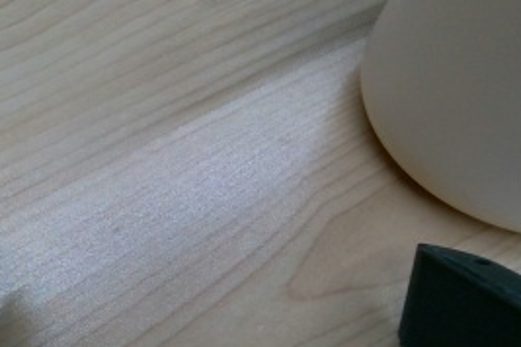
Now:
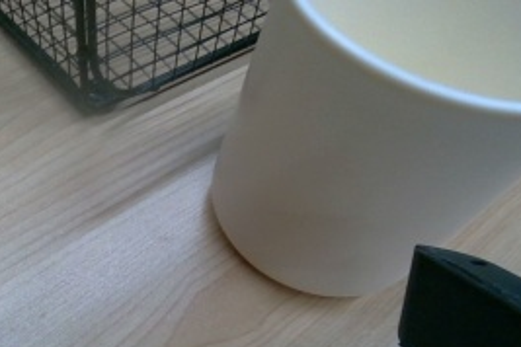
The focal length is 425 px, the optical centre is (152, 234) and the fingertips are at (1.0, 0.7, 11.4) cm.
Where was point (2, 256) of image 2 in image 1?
[66, 150]
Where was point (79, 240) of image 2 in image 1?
[168, 136]
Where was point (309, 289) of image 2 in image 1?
[501, 222]
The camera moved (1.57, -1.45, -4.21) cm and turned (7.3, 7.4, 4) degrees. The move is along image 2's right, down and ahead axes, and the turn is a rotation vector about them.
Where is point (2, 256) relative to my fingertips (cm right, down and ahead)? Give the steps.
In image 1: (66, 150)
Lens distortion: small
With the camera's turn undone = (66, 150) rotated by (-7.3, -7.4, -4) degrees = (5, 211)
Parallax in y = 211 - 256 = -45 px
Pixels from centre = 211 - 234 = -23 px
Depth = (focal length × move down - pixels from centre × move ahead) / parallax = (425 × (-1.45) - (-23) × (-4.21)) / (-45) = (-616.25 - 96.83) / (-45) = -713.08 / (-45) = 15.8 cm
Right of the camera = (x - centre x) × depth / focal length = (2 - 152) × 15.8 / 425 = -5.6 cm
Down from the camera = (y - centre y) × depth / focal length = (256 - 234) × 15.8 / 425 = 0.8 cm
From the fingertips = (right, down, depth) - fingertips = (-5.6, 0.8, 15.8) - (1.0, 0.7, 11.4) = (-6.6, 0.1, 4.4) cm
Between the fingers? no
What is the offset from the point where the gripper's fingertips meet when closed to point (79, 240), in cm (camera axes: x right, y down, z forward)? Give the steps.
In image 1: (168, 136)
Lens distortion: small
With the camera's turn undone = (168, 136) rotated by (-7.3, -7.4, -4) degrees = (108, 192)
Parallax in y = 192 - 240 = -48 px
Pixels from centre = 192 - 234 = -42 px
Depth = (focal length × move down - pixels from centre × move ahead) / parallax = (425 × (-1.45) - (-42) × (-4.21)) / (-48) = (-616.25 - 176.82) / (-48) = -793.07 / (-48) = 16.5 cm
Right of the camera = (x - centre x) × depth / focal length = (79 - 152) × 16.5 / 425 = -2.8 cm
Down from the camera = (y - centre y) × depth / focal length = (240 - 234) × 16.5 / 425 = 0.2 cm
From the fingertips = (right, down, depth) - fingertips = (-2.8, 0.2, 16.5) - (1.0, 0.7, 11.4) = (-3.8, -0.5, 5.1) cm
Between the fingers? no
